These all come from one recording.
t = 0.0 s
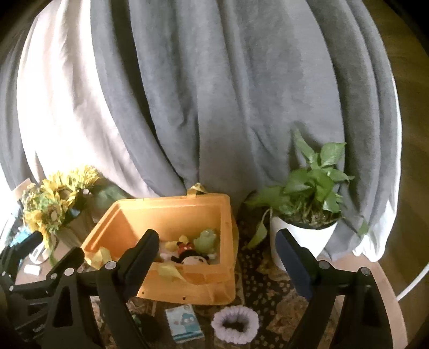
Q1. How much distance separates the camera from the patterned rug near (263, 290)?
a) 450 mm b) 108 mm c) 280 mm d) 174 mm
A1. c

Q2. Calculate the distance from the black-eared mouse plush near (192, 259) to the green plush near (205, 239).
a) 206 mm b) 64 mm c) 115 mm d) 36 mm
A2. b

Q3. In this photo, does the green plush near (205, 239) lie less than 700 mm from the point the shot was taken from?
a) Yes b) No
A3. a

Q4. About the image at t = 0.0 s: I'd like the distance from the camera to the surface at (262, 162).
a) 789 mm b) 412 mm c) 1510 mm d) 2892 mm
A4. b

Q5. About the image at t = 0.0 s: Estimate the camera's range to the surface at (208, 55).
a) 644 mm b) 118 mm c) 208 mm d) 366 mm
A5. c

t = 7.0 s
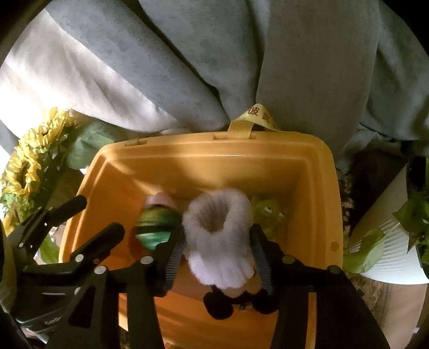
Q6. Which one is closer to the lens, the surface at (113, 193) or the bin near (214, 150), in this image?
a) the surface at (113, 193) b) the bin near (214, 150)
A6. b

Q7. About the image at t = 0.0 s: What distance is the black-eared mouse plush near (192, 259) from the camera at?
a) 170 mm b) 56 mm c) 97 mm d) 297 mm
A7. d

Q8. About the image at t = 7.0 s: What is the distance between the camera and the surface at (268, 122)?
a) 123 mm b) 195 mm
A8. a

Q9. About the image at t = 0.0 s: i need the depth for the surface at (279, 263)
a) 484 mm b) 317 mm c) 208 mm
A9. b

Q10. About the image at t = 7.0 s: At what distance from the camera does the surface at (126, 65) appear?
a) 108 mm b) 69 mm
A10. a

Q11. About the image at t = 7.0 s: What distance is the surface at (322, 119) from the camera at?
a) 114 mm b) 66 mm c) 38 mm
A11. a

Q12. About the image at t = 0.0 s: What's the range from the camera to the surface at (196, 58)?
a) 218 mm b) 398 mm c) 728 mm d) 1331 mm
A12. a

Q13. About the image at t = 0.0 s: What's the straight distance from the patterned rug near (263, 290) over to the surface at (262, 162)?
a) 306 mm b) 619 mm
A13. a

